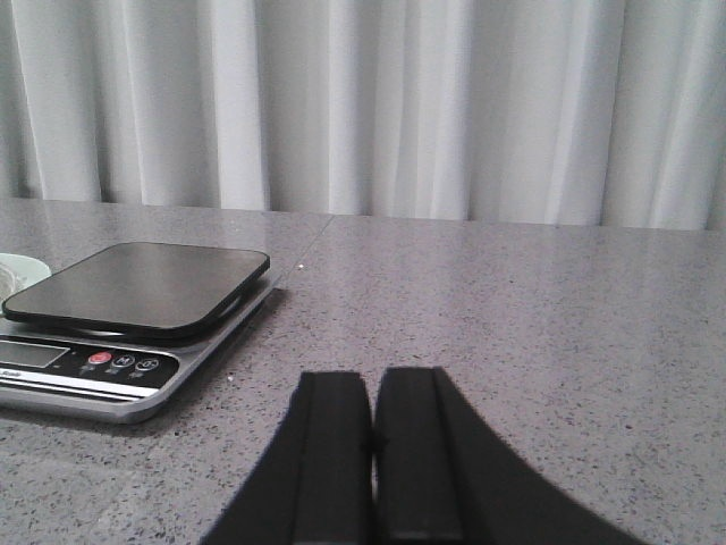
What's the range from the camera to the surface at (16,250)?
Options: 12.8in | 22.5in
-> 22.5in
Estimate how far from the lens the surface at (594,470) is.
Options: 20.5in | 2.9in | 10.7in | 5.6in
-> 10.7in
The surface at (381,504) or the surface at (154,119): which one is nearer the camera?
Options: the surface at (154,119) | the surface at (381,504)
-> the surface at (381,504)
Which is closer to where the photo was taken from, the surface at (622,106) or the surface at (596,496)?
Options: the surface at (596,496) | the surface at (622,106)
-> the surface at (596,496)
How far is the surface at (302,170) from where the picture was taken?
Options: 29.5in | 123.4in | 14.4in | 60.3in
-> 29.5in
